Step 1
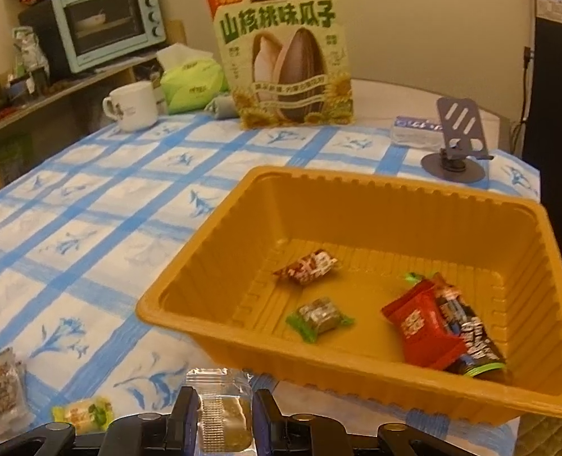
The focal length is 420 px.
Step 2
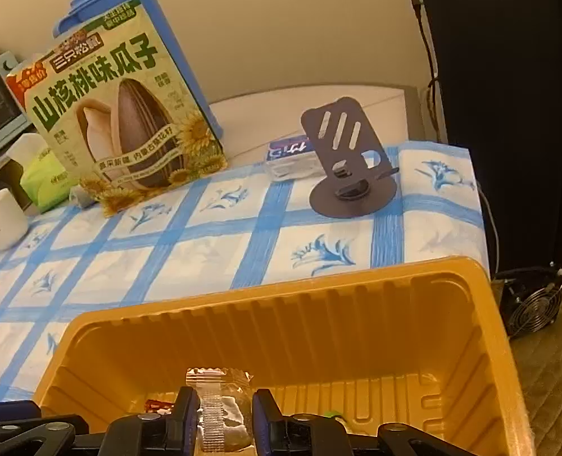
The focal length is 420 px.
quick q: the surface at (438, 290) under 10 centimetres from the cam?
No.
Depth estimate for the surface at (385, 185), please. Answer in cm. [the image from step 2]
41.8
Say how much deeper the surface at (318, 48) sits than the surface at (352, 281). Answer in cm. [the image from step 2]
83.0
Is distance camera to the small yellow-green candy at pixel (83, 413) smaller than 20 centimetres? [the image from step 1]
No.
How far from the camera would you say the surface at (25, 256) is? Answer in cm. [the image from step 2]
56.7
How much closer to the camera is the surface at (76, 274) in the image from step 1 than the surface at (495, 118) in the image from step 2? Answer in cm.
33.4
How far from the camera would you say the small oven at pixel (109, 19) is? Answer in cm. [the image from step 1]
133.7
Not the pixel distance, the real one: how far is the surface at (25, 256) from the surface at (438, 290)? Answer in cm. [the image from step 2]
59.6
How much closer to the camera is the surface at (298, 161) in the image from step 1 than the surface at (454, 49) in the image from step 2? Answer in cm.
11.2
